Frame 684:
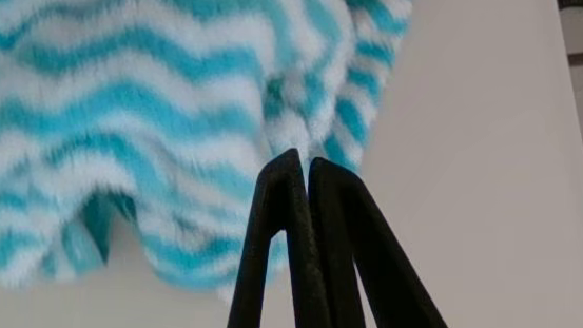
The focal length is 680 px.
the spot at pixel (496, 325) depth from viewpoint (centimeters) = 35.3
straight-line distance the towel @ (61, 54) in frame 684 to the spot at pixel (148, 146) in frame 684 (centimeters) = 3.8
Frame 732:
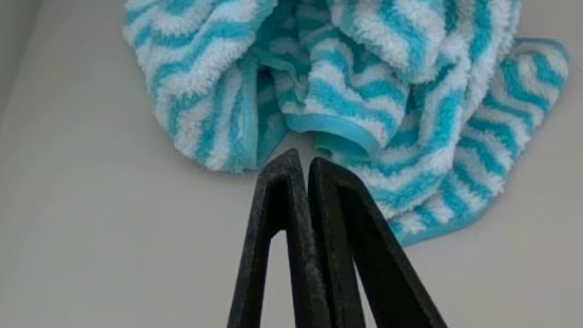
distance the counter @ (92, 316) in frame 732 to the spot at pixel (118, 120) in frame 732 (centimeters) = 10.6
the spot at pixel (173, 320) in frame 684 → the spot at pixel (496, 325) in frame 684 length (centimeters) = 16.6
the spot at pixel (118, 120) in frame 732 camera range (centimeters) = 35.0
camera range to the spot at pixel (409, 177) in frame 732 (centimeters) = 30.3
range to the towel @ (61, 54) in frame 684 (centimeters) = 20.5
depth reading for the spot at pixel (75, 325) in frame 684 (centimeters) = 31.5
